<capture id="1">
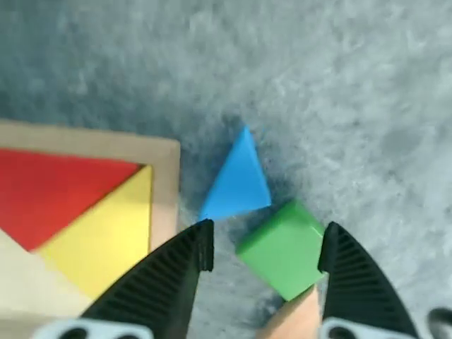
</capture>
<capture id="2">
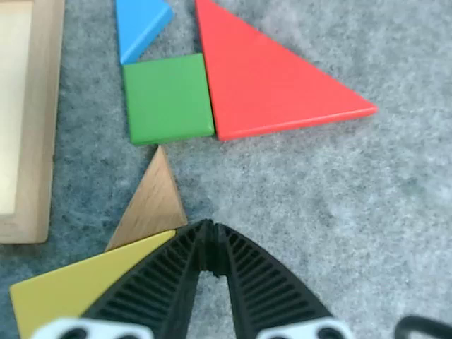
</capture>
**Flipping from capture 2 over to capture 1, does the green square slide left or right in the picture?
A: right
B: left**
A

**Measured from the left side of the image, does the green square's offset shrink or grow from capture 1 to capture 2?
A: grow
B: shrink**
B

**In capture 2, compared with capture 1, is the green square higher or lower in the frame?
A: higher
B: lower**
A

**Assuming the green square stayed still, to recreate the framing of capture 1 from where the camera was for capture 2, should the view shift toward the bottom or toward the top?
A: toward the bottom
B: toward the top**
B

